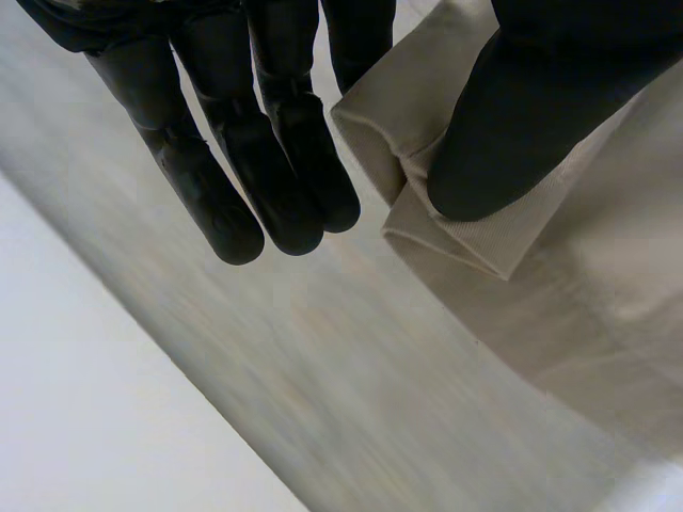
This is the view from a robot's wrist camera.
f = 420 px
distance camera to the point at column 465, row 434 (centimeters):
52.8
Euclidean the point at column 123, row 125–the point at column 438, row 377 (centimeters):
53.3
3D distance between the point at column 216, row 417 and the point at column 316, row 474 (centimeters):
14.8
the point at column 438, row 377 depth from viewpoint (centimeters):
53.2
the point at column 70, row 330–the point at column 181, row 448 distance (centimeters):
20.2
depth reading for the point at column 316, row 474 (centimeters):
53.4
